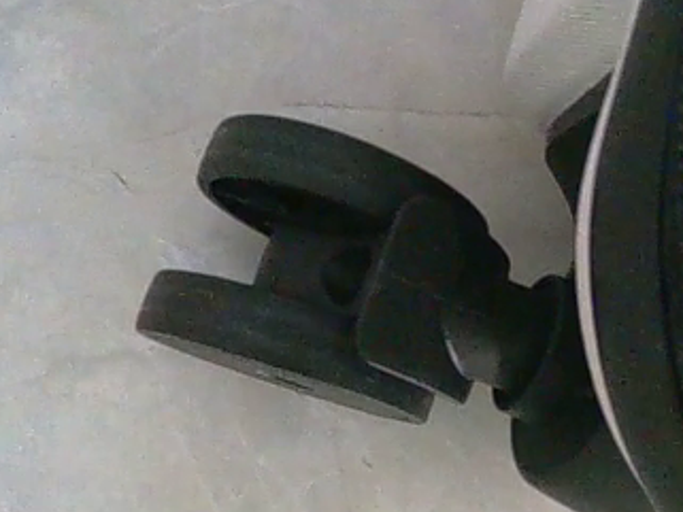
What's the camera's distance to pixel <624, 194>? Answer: About 3.1 in
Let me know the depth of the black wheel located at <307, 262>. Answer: About 5.4 in
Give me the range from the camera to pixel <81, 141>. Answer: About 7.5 in
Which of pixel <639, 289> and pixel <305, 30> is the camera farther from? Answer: Pixel <305, 30>
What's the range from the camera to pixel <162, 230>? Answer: About 7.5 in
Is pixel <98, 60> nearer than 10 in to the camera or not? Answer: Yes
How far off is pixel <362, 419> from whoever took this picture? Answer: About 7.4 in
